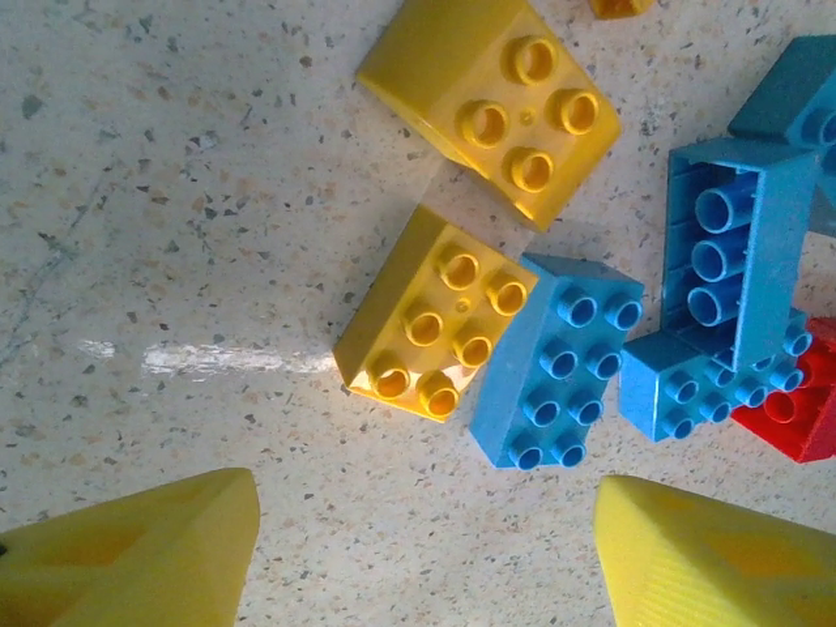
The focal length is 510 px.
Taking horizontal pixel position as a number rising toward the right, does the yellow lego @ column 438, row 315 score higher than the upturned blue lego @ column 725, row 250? No.
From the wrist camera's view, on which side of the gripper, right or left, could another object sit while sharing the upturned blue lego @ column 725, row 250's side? Right.
